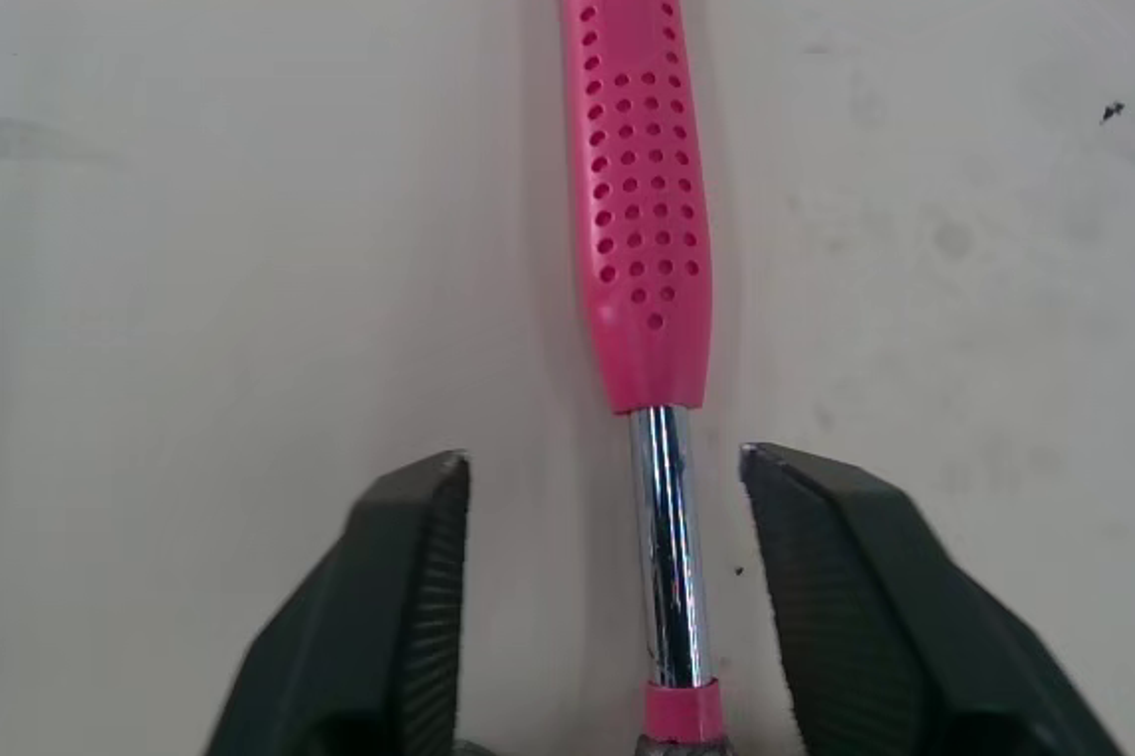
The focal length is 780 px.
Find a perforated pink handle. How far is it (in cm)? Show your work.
Location: (635, 143)
Edge pixels: (574, 170), (699, 161)
Size in pixels = sqrt((699 - 574)^2 + (170 - 161)^2) = 125 px
Physical size ≈ 2.1 cm
Distance from the camera = focal length * physical size / size in pixels = 780 * 2.1 / 125 = 13.1 cm
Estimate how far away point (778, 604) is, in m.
0.097
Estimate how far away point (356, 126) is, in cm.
14.3
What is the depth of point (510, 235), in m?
0.139
